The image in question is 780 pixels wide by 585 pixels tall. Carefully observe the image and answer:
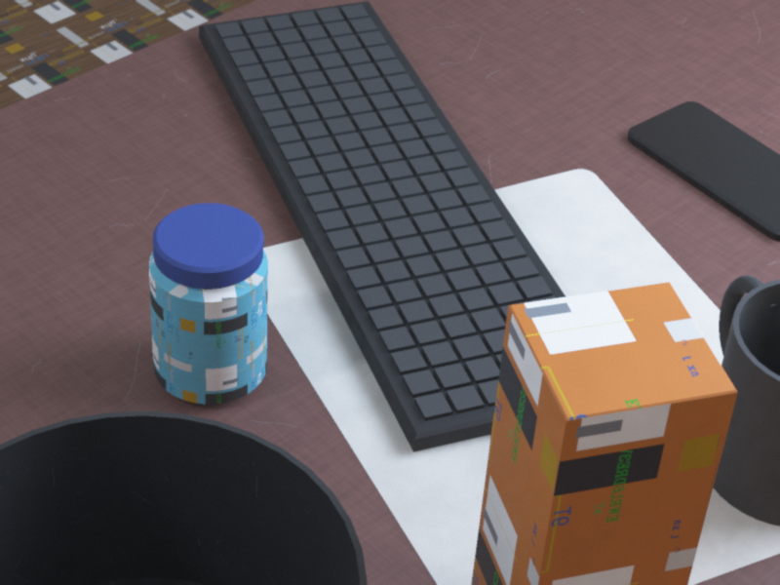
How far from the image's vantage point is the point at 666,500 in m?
0.719

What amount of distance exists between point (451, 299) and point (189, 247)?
0.181m

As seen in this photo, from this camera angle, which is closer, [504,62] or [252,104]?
[252,104]

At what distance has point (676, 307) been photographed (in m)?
0.723

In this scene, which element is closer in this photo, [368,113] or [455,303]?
[455,303]

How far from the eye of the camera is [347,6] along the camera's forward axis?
126.1 cm

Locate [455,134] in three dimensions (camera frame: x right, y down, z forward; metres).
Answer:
(0.044, -0.106, 1.151)

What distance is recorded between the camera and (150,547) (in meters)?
0.849

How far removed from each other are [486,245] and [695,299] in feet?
0.435

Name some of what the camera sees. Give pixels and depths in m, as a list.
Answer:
- jar (209, 303): 0.908 m

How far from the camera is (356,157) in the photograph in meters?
1.120

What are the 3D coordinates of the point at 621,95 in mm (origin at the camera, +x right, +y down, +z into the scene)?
(164, -140, 1224)

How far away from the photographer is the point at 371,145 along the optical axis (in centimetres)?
113.2

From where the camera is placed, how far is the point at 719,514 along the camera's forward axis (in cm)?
92.2

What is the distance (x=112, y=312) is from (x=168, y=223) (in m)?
0.115

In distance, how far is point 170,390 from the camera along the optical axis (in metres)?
0.959

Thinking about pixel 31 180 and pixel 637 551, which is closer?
pixel 637 551

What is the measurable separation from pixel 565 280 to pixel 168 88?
1.065 ft
